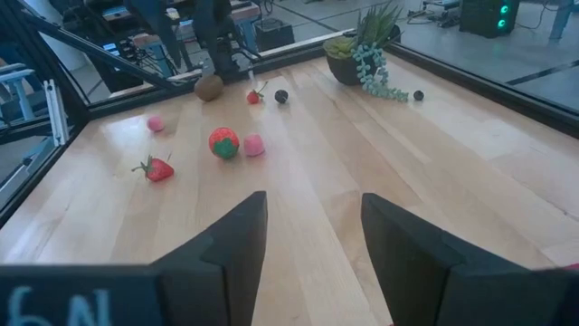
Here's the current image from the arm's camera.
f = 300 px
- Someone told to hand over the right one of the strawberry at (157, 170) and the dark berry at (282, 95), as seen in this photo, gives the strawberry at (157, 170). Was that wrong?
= yes
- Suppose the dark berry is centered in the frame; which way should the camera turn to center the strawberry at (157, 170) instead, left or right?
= left
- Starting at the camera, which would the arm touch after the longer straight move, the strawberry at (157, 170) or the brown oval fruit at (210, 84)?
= the brown oval fruit
